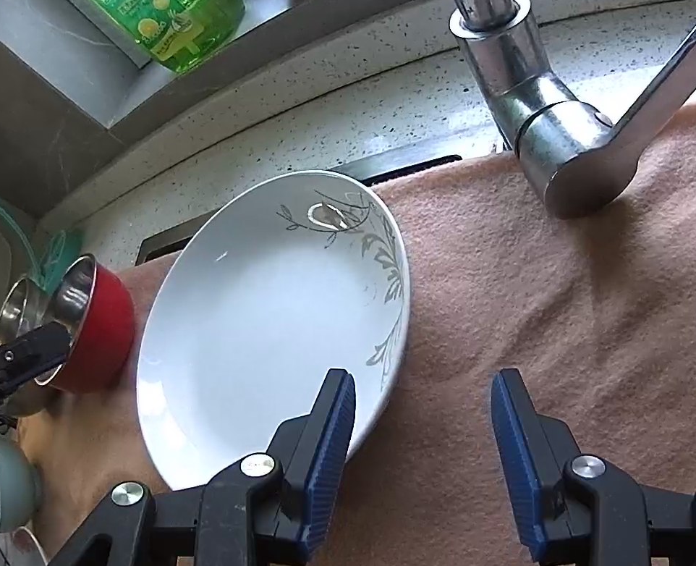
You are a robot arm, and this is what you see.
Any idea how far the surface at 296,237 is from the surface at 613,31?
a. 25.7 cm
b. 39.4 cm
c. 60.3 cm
a
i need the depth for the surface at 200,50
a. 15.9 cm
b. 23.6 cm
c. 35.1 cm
c
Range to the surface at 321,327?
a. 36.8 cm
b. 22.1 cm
b
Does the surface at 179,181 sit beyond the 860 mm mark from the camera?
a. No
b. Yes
a
